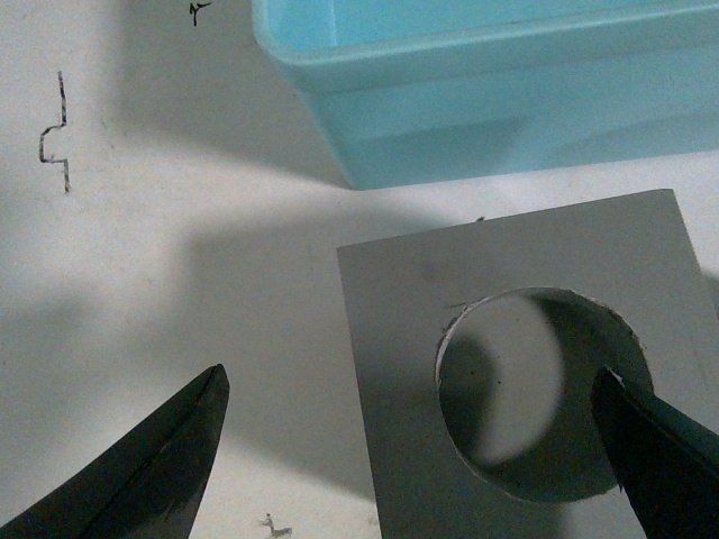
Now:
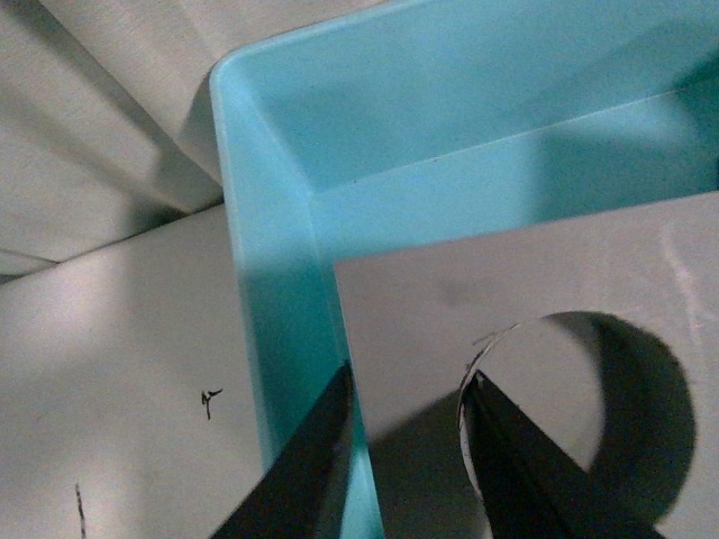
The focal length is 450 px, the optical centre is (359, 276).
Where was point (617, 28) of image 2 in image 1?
out of view
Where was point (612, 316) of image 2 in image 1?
moved
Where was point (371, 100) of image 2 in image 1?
out of view
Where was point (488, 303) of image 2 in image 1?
moved
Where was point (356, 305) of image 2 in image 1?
moved
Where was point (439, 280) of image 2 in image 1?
moved
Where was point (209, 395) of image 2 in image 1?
[199, 8]
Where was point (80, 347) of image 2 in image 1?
out of view
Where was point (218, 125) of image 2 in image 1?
out of view
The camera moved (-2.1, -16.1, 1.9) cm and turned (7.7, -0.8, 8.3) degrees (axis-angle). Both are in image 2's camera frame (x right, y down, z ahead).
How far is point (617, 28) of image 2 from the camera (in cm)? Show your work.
Same point in image 1: out of view, so can't triangulate
Depth by eye ≈ 19.5 cm
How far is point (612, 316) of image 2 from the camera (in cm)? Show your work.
Same point in image 1: it moved, so can't triangulate
Depth by eye ≈ 9.4 cm
